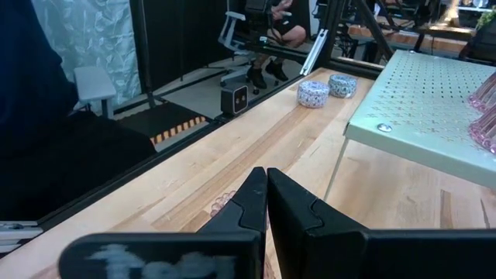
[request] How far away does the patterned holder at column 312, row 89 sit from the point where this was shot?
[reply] About 49.2 cm.
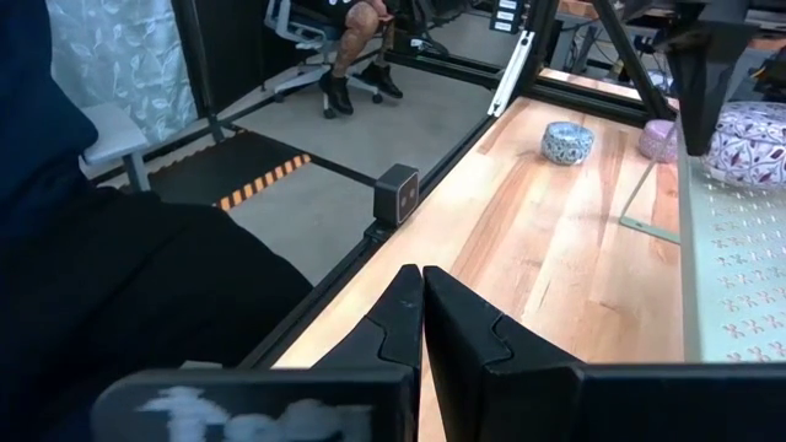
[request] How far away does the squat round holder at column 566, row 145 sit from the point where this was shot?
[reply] About 50.8 cm.
